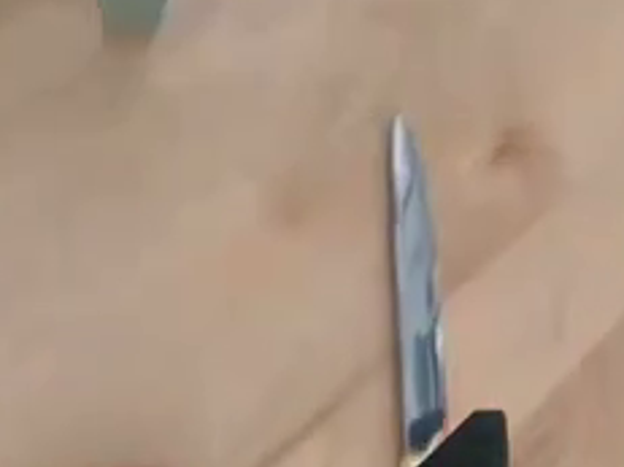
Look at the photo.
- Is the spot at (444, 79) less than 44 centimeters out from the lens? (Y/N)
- Y.
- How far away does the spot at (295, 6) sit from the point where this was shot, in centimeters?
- Its depth is about 29.3 centimeters.
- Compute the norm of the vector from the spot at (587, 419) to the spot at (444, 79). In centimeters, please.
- approx 12.7 centimeters
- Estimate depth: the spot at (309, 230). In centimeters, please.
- The camera is 27.2 centimeters from the spot at (309, 230).
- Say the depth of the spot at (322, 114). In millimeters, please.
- Maybe 285 millimeters.
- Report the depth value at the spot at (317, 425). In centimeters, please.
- The camera is 25.6 centimeters from the spot at (317, 425).
